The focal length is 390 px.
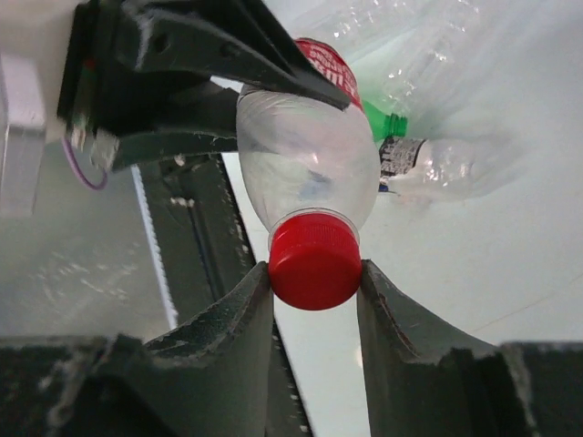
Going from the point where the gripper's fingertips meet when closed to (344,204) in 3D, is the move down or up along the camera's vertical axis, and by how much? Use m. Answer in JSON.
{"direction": "up", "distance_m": 0.024}

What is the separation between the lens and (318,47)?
242 millimetres

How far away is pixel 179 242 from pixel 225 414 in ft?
1.53

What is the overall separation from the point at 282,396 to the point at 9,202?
0.38m

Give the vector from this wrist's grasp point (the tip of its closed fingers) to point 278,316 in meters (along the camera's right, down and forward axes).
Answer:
(-0.024, 0.095, 0.306)

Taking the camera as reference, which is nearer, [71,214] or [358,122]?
[358,122]

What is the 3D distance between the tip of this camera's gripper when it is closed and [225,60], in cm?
9.6

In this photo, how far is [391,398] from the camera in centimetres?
7.3

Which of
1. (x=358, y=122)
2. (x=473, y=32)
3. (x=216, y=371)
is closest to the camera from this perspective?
(x=216, y=371)

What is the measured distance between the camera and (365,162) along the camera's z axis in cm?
17.6

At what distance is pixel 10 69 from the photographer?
0.374 feet

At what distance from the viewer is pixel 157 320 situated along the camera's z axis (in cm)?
50.9

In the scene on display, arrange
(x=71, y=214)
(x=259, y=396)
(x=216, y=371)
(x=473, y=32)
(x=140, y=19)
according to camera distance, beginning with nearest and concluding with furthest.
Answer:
(x=216, y=371) → (x=259, y=396) → (x=140, y=19) → (x=473, y=32) → (x=71, y=214)

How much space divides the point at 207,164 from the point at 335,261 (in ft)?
1.41

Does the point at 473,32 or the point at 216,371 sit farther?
the point at 473,32

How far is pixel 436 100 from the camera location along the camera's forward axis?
43.4cm

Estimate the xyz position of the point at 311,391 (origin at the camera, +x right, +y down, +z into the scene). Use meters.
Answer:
(0.023, 0.189, 0.426)

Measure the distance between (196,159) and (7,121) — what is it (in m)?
0.43

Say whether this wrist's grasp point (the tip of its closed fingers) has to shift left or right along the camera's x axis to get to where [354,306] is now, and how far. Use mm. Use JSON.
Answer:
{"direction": "right", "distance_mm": 60}

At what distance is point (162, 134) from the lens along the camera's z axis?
182 millimetres

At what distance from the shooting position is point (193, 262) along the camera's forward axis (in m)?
0.51

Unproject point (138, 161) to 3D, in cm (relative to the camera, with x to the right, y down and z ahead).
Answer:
(-7.0, -2.6, 18.4)

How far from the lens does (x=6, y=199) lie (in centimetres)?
12.5

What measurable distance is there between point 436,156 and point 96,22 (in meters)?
0.31

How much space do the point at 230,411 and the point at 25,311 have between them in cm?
64.3

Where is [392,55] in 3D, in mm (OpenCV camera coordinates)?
(121, -197, 463)

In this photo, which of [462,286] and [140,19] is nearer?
[140,19]
